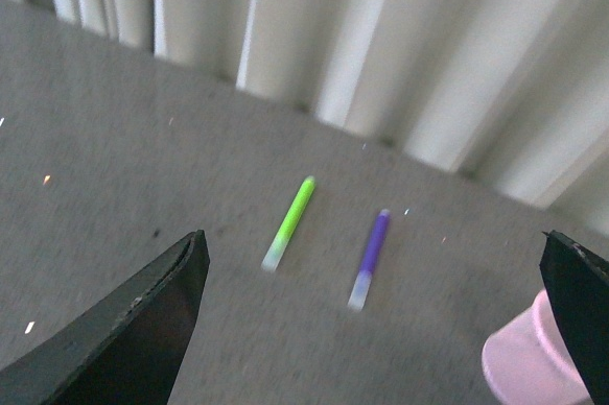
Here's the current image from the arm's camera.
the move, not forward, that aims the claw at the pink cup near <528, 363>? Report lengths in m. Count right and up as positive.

+0.157, -0.257

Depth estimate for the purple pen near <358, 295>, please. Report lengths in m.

0.430

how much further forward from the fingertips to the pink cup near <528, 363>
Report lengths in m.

0.141

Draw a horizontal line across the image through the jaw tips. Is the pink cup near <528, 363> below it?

yes

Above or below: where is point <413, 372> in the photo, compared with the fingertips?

below

